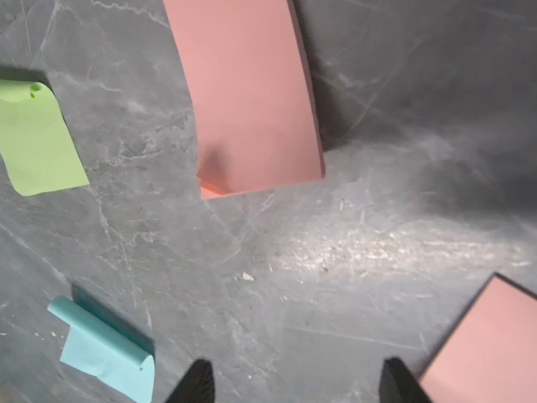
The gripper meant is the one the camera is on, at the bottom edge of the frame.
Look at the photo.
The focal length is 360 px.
(1) What distance along the pointing axis separates the jaws from the curled pink page at pixel 228,8 (cm)? A rough figure will do.
Solution: 8
(2) What is the lateral distance, with direction, from the gripper tips to the curled pink page at pixel 228,8 (cm)? A rough figure will do.
Solution: 2 left
(3) My hand camera: how far up or down to the curled pink page at pixel 228,8 from my aim (cm)? A rough figure will do.
Solution: 8 up
